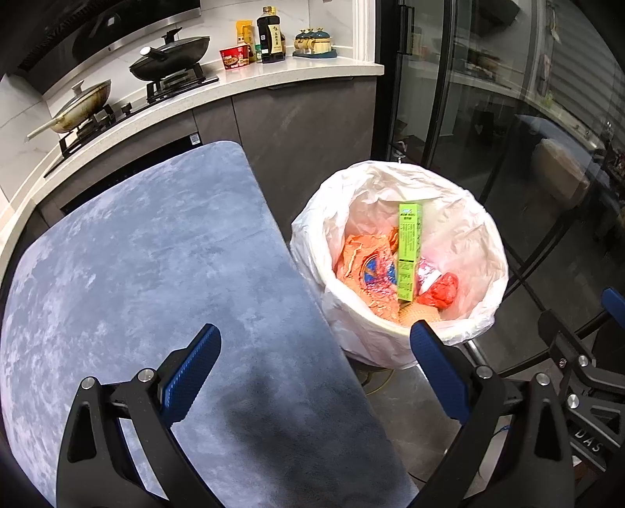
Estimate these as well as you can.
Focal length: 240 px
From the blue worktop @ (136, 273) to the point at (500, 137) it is 79.4 cm.
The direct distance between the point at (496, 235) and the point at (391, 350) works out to 20.3 cm.
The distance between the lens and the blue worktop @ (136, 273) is 22.0 cm.
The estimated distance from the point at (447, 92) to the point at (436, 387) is 76.1 cm.
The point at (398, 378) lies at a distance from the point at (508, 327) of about 45.3 cm.
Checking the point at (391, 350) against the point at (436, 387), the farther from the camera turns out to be the point at (391, 350).
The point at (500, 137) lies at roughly 43.0 cm from the camera.
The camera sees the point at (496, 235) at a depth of 24.6 cm.
